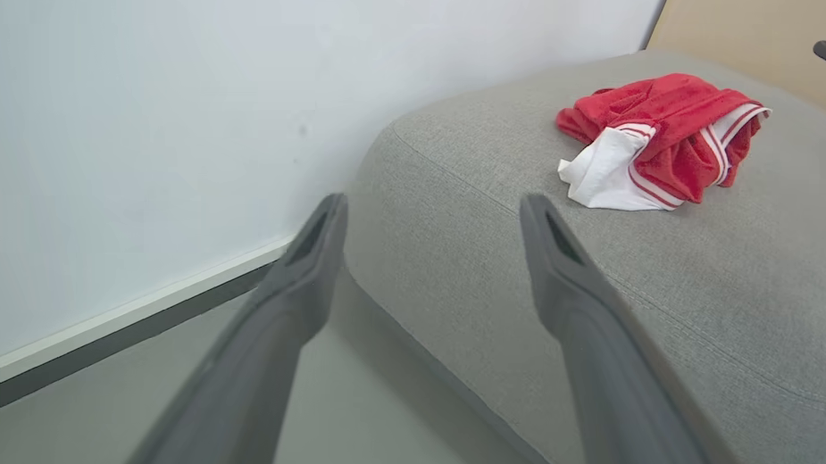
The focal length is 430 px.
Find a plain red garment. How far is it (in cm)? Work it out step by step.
Position in the image: (701, 117)
Edges: (635, 169), (682, 74)
Size in pixels = √((682 - 635)² + (169 - 74)²) = 106 px
True size ≈ 11.0 cm
Distance from the camera = focal length · true size / size in pixels = 430 · 11.0 / 106 = 44.6 cm
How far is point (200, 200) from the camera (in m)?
0.527
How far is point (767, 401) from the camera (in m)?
0.314
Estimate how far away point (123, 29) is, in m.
0.379
